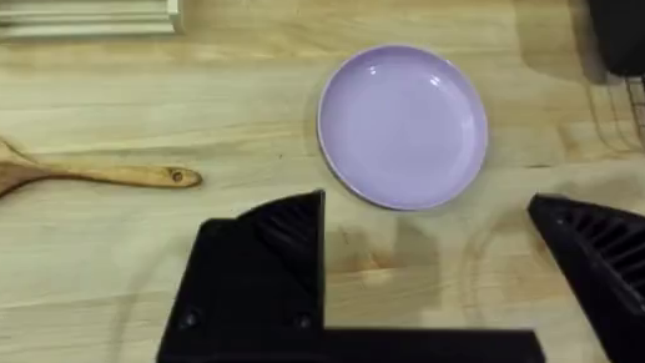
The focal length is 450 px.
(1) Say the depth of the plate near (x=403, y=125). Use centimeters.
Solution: 47.7 centimeters
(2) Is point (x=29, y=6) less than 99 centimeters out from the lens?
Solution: yes
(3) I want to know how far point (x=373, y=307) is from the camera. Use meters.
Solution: 0.436 meters
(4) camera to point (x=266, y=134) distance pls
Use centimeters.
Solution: 46.1 centimeters
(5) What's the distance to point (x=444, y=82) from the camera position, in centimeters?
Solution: 48.6 centimeters
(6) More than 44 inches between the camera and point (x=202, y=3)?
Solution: no
